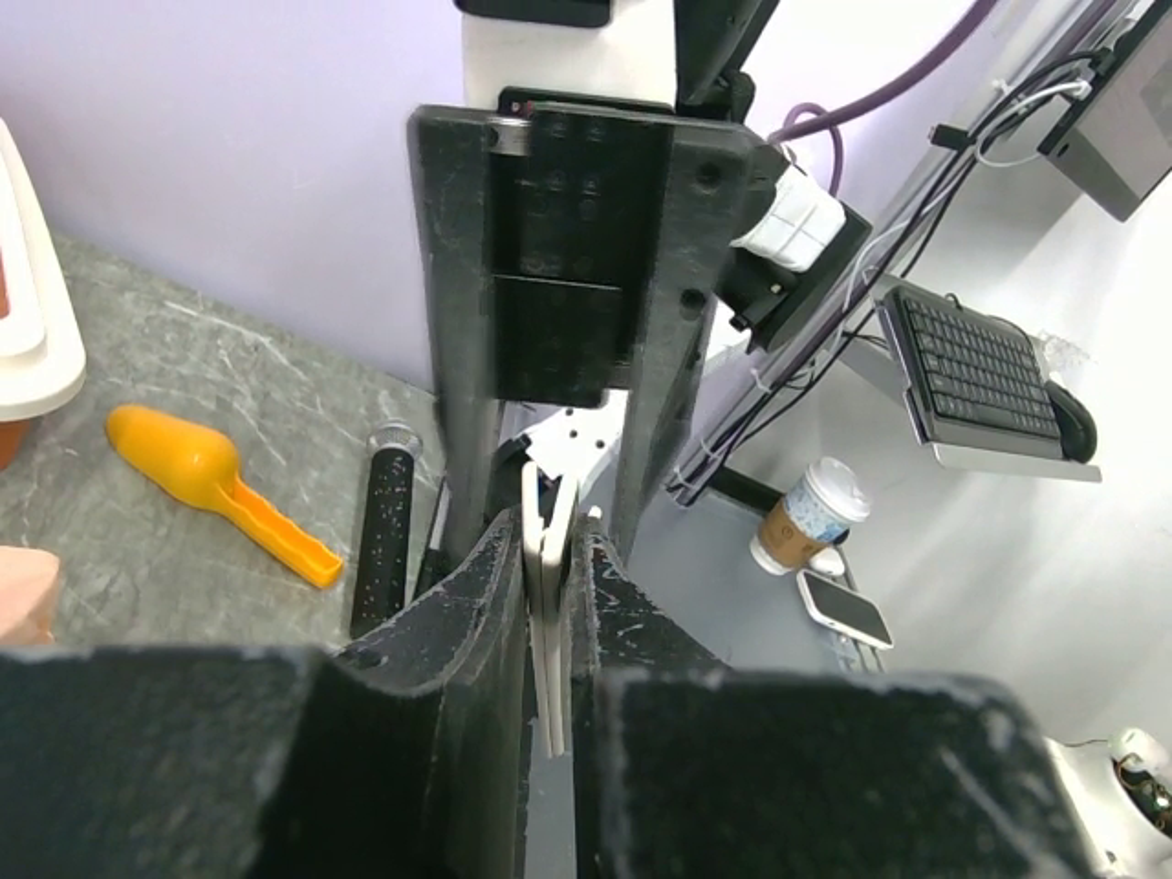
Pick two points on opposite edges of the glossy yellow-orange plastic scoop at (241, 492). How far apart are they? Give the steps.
Actual size: about 19.6 cm
Endpoints: (113, 412), (318, 540)
Size in the image = sqrt((318 - 113)^2 + (540 - 412)^2) = 242 px
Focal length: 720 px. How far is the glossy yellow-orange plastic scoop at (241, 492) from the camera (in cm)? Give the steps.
Distance from the camera = focal length * actual size / size in the image = 720 * 19.6 / 242 = 58.3 cm
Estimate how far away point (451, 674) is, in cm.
7.0
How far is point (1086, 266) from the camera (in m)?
0.85
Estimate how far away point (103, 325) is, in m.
0.64
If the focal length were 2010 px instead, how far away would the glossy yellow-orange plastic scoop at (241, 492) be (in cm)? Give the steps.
Distance from the camera = focal length * actual size / size in the image = 2010 * 19.6 / 242 = 162.8 cm
